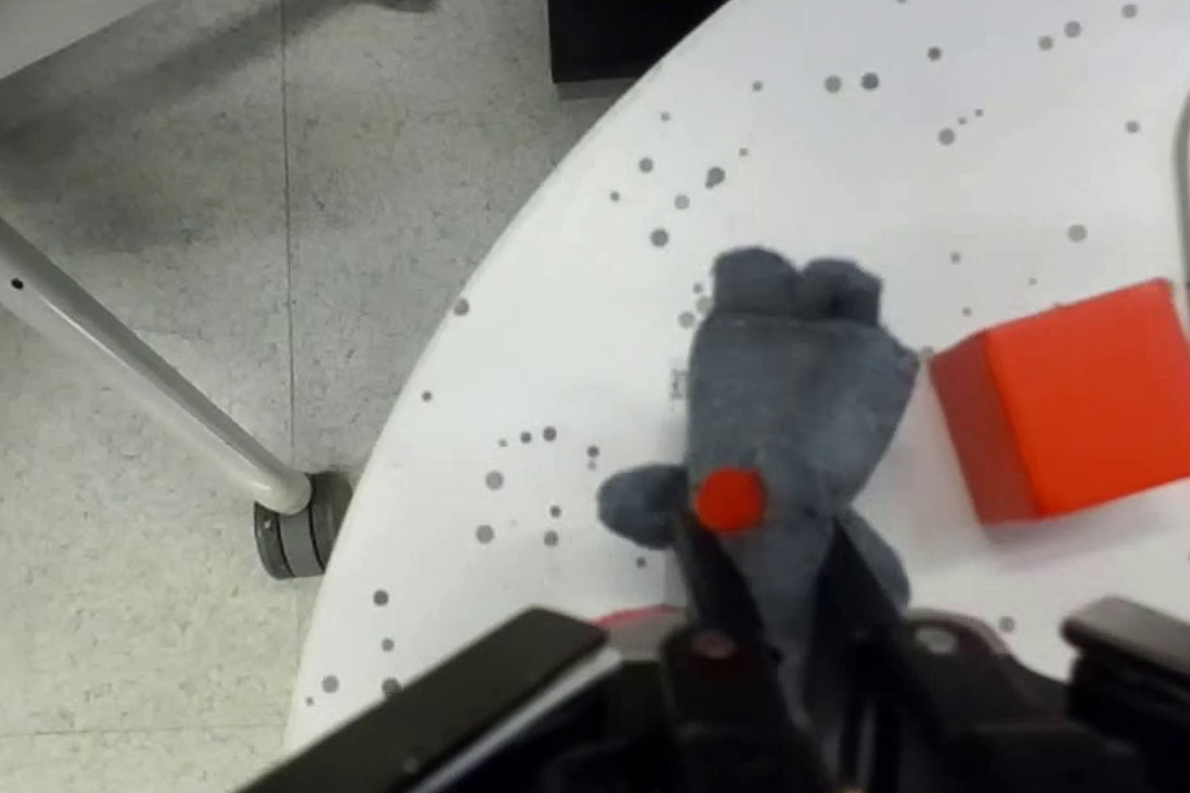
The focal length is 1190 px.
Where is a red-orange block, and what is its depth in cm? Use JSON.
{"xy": [1096, 402], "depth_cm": 17.1}
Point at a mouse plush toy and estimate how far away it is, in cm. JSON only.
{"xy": [789, 382], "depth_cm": 16.2}
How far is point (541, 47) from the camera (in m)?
0.78
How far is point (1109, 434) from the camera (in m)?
0.17
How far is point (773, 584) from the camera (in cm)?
15.3
